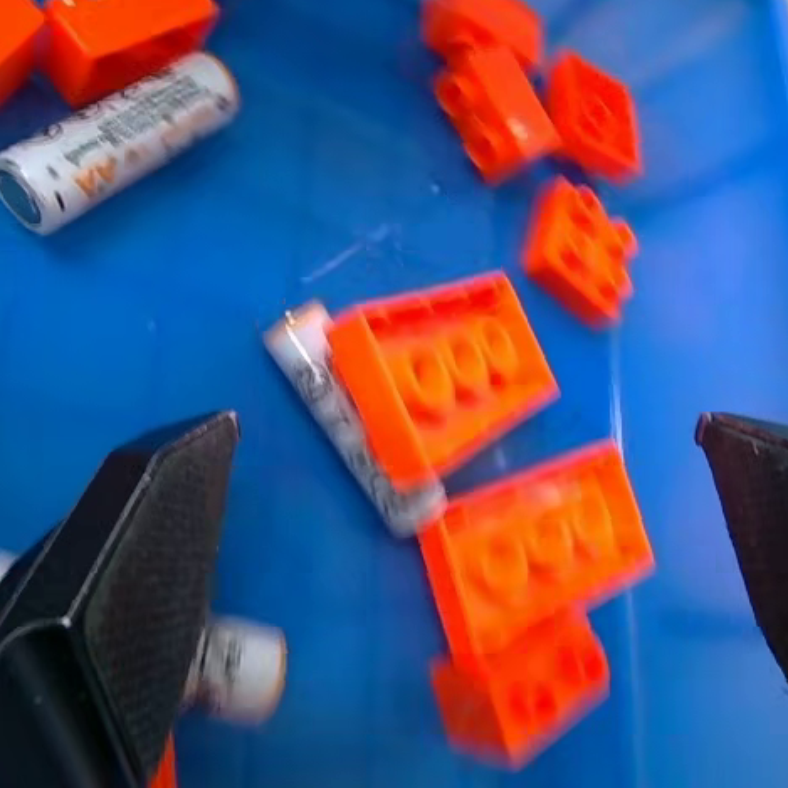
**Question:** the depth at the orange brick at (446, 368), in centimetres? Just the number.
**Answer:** 13.1

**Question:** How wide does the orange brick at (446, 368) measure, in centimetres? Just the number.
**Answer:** 3.4

